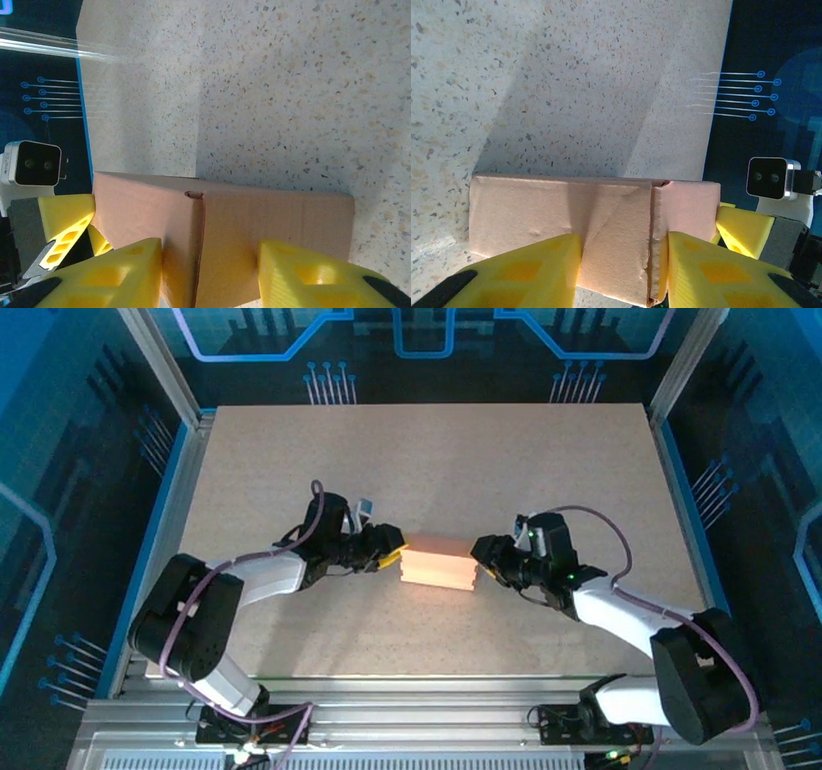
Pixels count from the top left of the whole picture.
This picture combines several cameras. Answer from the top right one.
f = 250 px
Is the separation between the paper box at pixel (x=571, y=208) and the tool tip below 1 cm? Nope
